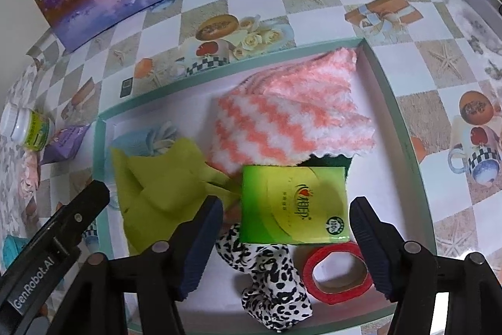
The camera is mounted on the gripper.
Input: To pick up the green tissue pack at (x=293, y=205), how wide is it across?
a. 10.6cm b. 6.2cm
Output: b
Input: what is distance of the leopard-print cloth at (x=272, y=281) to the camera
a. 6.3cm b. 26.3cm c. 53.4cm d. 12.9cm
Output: d
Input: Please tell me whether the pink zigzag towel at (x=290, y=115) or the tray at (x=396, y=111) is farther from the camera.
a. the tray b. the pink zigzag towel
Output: a
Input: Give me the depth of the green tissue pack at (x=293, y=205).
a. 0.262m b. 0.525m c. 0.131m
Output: c
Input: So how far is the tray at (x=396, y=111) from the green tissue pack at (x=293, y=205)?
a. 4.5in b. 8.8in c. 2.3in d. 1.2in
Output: a
